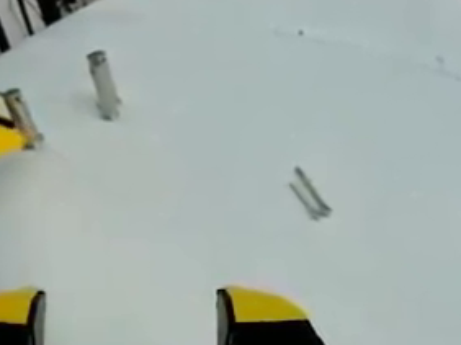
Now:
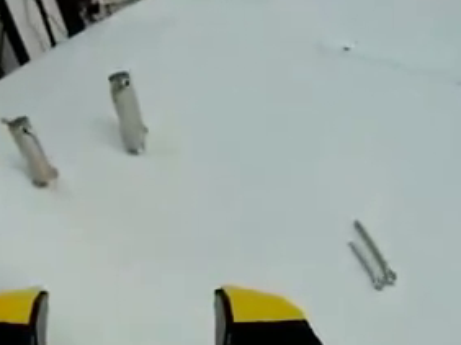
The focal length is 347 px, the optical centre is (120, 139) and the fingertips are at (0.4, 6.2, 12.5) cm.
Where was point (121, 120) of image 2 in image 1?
[98, 92]
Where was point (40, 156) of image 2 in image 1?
[28, 122]
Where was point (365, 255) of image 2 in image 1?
[303, 193]
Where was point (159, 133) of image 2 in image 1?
[132, 104]
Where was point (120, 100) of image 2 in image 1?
[97, 75]
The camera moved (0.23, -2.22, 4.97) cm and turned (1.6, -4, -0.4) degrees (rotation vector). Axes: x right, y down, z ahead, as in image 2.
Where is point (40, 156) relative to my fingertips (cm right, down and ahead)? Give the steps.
In image 1: (28, 122)
Lens distortion: small
Corrected for the turn = (28, 122) rotated by (-1.6, 4, 0.4) degrees = (54, 131)
Shift in y = 131 - 156 = -25 px
Pixels from centre = 131 - 139 = -8 px
Depth = (focal length * move down - pixels from centre * move ahead) / shift = (347 * (-2.22) - (-8) * 4.97) / (-25) = (-770.34 - (-39.76)) / (-25) = -730.58 / (-25) = 29.2 cm
Right of the camera: about -7.0 cm
Down from the camera: about 1.5 cm
From the fingertips = (right, down, depth) - fingertips = (-7.0, 1.5, 29.2) - (0.4, 6.2, 12.5) = (-7.4, -4.7, 16.7) cm
Would the fingertips close on that exact spot? no
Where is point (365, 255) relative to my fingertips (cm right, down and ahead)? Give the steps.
In image 1: (303, 193)
Lens distortion: too large to triangulate
Depth: about 16.7 cm
Right of the camera: about 15.2 cm
Down from the camera: about 7.2 cm
From the fingertips = (right, down, depth) - fingertips = (15.2, 7.2, 16.7) - (0.4, 6.2, 12.5) = (14.8, 1.0, 4.2) cm
Would the fingertips close on that exact spot? no
